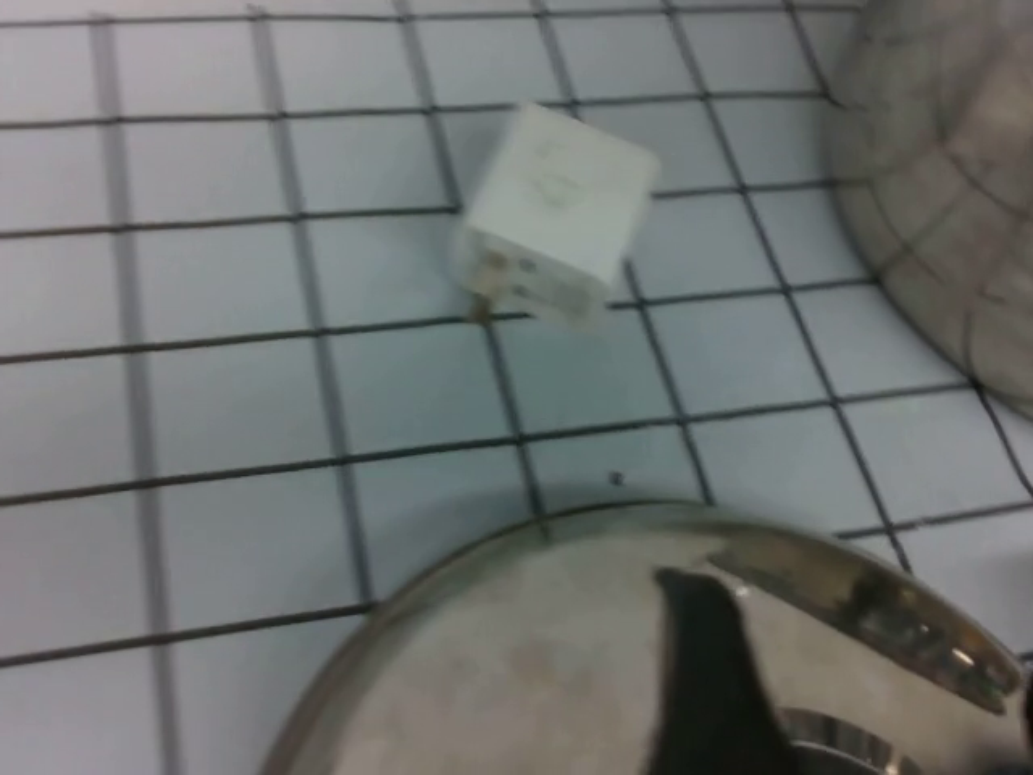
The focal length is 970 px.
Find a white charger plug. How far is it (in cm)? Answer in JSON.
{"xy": [554, 213], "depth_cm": 29.2}
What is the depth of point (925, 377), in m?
0.315
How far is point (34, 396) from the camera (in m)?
0.261
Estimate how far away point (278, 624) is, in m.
0.241
